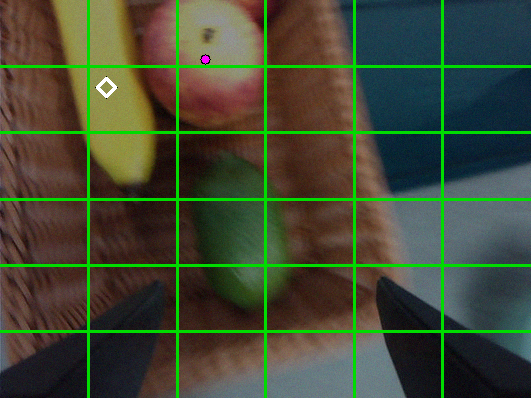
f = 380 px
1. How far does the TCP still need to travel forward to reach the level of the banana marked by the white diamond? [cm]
10.9 centimeters
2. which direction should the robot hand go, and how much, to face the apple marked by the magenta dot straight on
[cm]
left 3.6 centimeters, up 7.1 centimeters
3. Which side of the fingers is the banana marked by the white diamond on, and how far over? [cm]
left 9.1 centimeters
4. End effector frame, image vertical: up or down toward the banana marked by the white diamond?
up
